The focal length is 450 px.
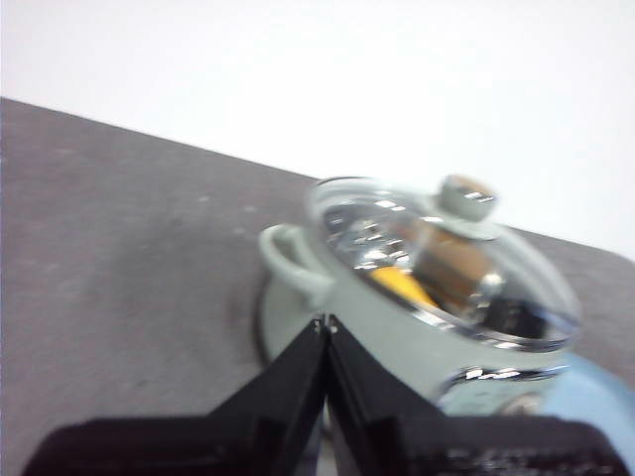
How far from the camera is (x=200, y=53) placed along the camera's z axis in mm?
706

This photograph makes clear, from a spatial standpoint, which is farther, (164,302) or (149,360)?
(164,302)

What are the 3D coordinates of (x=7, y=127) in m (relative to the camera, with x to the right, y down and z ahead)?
(-0.425, -0.149, 0.603)

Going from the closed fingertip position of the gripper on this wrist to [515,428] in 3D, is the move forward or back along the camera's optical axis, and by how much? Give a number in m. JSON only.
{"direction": "back", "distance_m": 0.068}

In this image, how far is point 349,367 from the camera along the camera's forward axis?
97 millimetres

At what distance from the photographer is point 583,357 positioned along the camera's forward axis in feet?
1.92

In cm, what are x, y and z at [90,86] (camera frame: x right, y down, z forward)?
(-36.2, -23.5, 70.0)

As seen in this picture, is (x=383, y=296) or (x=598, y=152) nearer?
(x=383, y=296)

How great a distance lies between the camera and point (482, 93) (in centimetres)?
81.8

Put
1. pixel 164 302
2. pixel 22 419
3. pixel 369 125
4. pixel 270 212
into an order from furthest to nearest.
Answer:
pixel 369 125 > pixel 270 212 > pixel 164 302 > pixel 22 419

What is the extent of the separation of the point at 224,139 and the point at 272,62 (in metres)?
0.15

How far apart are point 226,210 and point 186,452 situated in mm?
574

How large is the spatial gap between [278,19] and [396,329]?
58.9cm

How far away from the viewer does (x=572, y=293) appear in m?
0.77

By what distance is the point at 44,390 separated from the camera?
0.973 ft

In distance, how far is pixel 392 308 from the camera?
27.9 cm

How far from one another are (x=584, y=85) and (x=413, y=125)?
327 millimetres

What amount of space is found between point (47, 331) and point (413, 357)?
10.56 inches

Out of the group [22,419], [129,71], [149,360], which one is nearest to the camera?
[22,419]

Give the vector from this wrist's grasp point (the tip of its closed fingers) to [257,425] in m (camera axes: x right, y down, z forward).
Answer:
(-0.009, -0.006, -0.067)

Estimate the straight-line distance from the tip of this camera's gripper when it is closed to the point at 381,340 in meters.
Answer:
0.17

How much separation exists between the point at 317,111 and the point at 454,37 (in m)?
0.26

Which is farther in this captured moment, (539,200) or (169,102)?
(539,200)

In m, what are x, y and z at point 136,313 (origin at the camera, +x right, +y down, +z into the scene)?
(-0.160, 0.064, 0.385)

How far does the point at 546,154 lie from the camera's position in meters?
0.91

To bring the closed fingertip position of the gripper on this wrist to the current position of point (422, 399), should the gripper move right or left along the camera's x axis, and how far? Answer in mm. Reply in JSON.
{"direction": "right", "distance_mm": 17}

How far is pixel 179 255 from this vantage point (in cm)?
48.1
